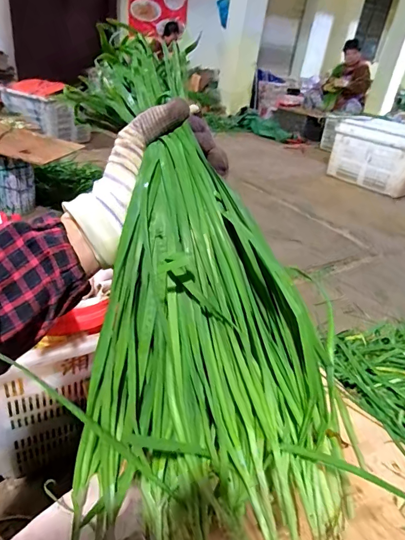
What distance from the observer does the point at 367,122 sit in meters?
2.418

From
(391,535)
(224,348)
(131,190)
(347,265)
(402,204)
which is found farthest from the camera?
(402,204)

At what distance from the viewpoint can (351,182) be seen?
242.9cm

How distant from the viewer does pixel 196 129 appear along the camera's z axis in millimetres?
327

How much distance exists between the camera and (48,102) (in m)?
2.267

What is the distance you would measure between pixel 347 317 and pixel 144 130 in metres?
1.193

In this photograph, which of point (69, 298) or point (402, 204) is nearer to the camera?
point (69, 298)

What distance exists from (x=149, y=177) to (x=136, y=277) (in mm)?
81

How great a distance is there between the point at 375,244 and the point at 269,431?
174.5cm

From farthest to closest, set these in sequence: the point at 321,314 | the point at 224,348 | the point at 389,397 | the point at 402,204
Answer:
the point at 402,204 > the point at 321,314 > the point at 389,397 > the point at 224,348

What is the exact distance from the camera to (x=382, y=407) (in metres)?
0.714

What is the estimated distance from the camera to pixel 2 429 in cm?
62.9

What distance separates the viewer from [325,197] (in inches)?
87.88

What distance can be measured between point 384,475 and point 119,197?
575mm

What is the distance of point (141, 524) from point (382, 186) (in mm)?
2395

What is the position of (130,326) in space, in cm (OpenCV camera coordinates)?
(-5.8, 4.5, 30.1)

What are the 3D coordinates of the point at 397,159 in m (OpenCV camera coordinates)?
(1.112, -0.632, 2.282)

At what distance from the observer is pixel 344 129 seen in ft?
7.863

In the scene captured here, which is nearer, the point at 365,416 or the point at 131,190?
the point at 131,190

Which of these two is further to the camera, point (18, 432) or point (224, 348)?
point (18, 432)

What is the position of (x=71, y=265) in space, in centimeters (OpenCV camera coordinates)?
(-10.4, -0.4, 29.7)

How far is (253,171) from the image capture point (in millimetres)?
2434

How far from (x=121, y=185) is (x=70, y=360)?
16.39 inches
